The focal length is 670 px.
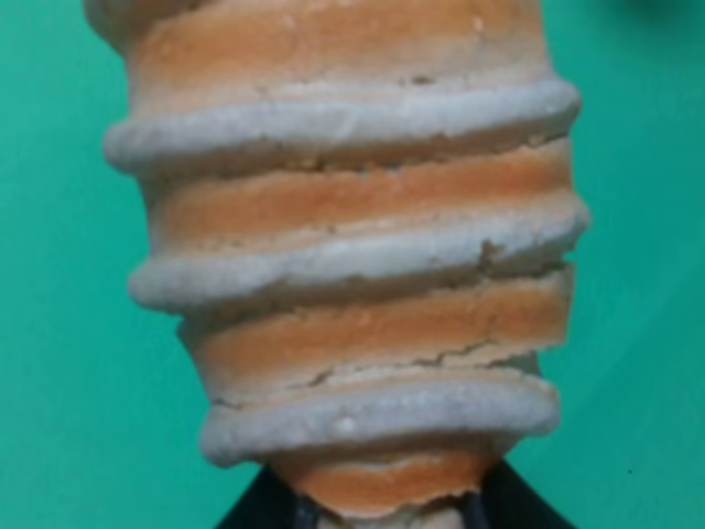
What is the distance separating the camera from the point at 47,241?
0.915 feet

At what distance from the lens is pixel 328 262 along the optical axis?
0.073 metres

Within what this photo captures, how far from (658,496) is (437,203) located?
253mm

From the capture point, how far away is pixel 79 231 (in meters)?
0.280

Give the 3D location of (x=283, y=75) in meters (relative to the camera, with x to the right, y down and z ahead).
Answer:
(-0.008, -0.021, 0.074)

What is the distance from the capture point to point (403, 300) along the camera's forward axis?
76 millimetres

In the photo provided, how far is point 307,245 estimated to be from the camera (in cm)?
7.4

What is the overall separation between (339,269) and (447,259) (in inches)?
0.47

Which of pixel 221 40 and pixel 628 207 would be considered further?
pixel 628 207

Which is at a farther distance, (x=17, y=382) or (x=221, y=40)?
(x=17, y=382)

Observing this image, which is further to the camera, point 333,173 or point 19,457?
point 19,457

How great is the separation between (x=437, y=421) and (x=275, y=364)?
1.9 centimetres

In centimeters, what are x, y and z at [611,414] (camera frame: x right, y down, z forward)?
(10.7, 6.2, 28.3)

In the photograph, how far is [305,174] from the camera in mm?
74

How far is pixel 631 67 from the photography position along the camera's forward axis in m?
0.315

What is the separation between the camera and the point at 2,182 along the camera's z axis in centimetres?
28.3

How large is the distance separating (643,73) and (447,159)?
280 mm

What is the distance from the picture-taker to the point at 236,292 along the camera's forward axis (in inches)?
2.91

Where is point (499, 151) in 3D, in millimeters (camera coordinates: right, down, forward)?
(17, -13, 77)

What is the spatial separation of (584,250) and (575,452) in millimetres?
86

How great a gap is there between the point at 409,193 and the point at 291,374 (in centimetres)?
2.5
